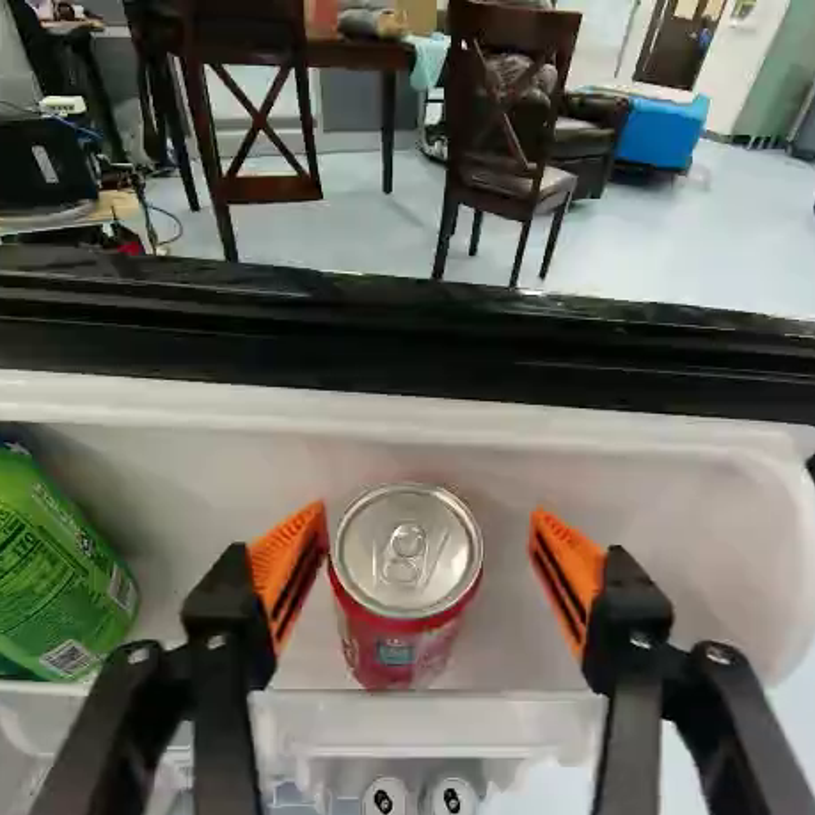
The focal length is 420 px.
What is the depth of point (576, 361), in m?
0.135
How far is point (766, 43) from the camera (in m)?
4.562
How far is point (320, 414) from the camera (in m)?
0.142
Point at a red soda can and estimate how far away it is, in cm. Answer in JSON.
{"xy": [395, 636], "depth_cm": 14.3}
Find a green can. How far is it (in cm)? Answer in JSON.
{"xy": [11, 563], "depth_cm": 14.1}
